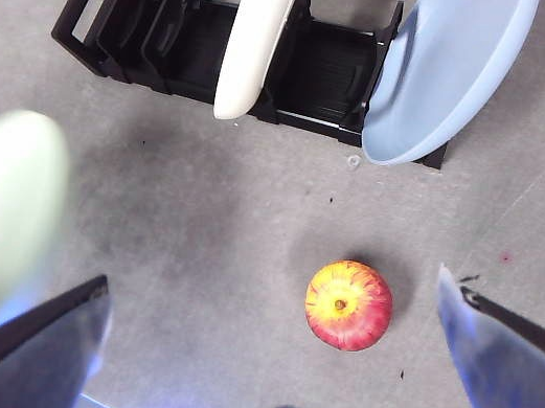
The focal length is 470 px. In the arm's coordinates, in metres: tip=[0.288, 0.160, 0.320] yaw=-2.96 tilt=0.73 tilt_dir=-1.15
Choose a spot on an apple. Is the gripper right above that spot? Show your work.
Apple: at (349, 306)
Spot straight below the gripper: (344, 340)
Error right in the image ≈ 0.009 m
Error up in the image ≈ 0.023 m
Image right, in the arm's axes = (cos(yaw), sin(yaw)) = (cos(-2.96), sin(-2.96)) = (-0.984, -0.181)
Image up, in the arm's axes = (-sin(yaw), cos(yaw)) = (0.181, -0.984)
Move = error right × image right + error up × image up = 0.009 × (-0.984, -0.181) + 0.023 × (0.181, -0.984) = (-0.005, -0.024) m
Target = tip + move = (0.288, 0.160) + (-0.005, -0.024) = (0.283, 0.136) m
Distance to move = √((-0.005)² + (-0.024)²) = 0.025 m
Lined up (within 0.02 m)? 0.025 ≥ 0.02, so no
